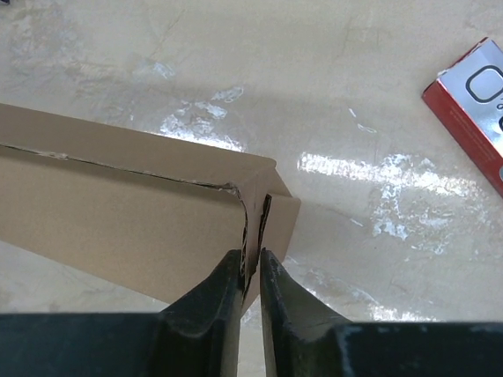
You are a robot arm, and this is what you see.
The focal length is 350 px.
Looking at the image, how far left or right of the fingertips is the paper box at (477, 97) in millimeters?
Answer: right by 168 millimetres
From the tips of the fingers, how far forward along the approach axis is the paper box at (477, 97) in millimeters?
Answer: ~148 millimetres
